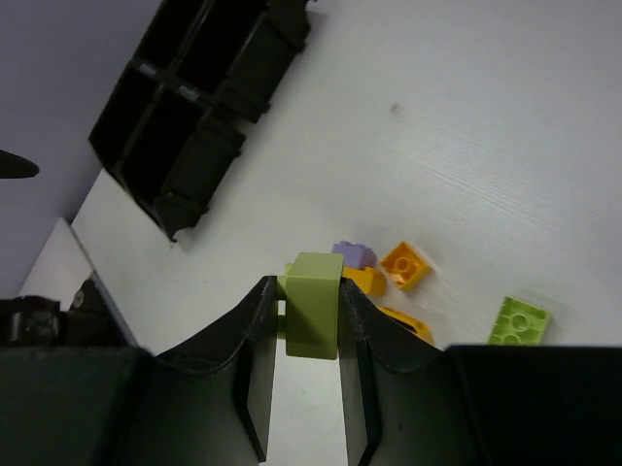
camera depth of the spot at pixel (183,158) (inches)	17.8
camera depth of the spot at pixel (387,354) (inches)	2.9
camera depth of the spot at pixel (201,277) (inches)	19.6
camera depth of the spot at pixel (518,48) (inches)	13.6
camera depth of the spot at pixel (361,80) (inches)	17.0
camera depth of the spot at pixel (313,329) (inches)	5.3
